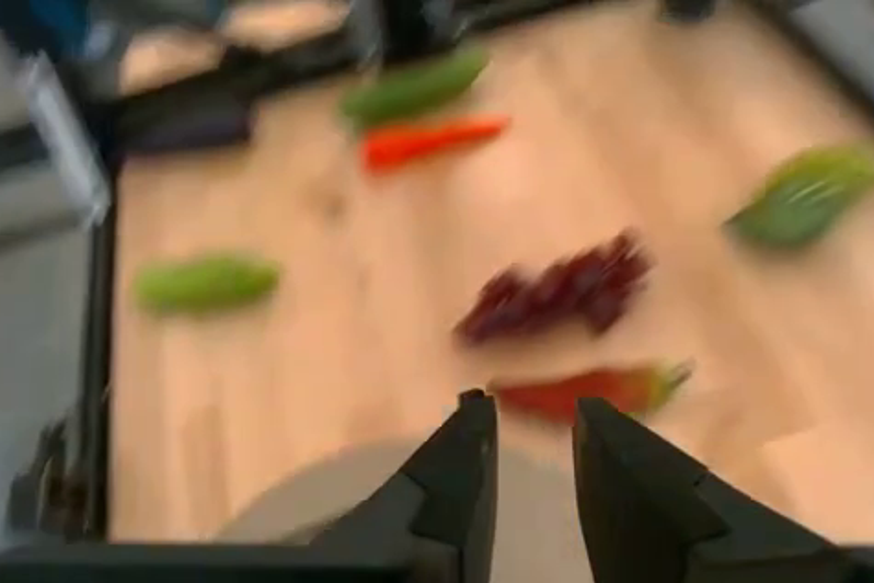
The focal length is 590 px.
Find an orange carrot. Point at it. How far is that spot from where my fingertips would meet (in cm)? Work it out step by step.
Where the fingertips would meet: pixel (525, 428), depth ≈ 10.9 cm
Orange carrot: pixel (394, 146), depth ≈ 58.4 cm
Forward = object depth − fingertip depth = 58.4 − 10.9 = 47.5 cm
Right of the fingertips ≈ -8.3 cm
Down from the fingertips ≈ -19.8 cm
Straight-line distance = √(forward² + right² + down²) = √(47.5² + (-8.3)² + (-19.8)²) = 52.1 cm
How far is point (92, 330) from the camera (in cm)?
53.6
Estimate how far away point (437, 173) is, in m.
0.586
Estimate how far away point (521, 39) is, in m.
0.677
